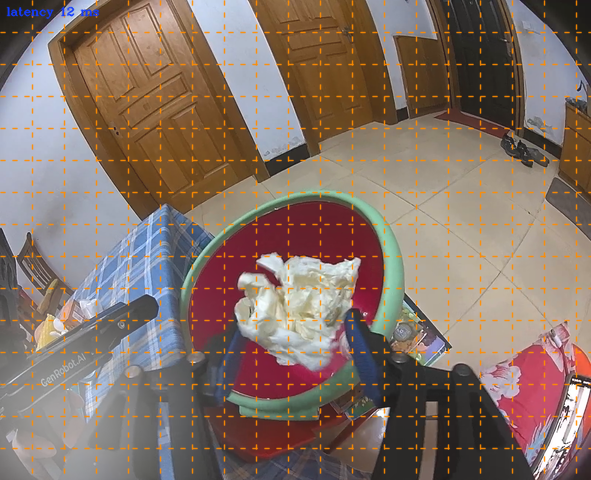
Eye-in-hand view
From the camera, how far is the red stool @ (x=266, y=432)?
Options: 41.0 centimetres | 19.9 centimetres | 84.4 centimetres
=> 19.9 centimetres
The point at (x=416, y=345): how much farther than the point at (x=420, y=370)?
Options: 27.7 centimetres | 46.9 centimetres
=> 27.7 centimetres
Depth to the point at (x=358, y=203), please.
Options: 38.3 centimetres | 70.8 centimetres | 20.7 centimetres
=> 20.7 centimetres
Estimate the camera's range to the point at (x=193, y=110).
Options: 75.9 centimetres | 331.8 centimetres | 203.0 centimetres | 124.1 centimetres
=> 124.1 centimetres
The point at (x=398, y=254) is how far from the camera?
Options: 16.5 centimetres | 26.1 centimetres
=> 16.5 centimetres
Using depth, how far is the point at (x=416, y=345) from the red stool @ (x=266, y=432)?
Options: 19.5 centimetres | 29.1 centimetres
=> 29.1 centimetres
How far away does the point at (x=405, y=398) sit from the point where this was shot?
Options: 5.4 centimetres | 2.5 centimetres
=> 5.4 centimetres
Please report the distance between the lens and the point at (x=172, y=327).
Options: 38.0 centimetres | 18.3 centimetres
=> 18.3 centimetres
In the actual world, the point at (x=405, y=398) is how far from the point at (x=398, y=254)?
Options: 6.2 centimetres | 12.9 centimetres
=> 12.9 centimetres
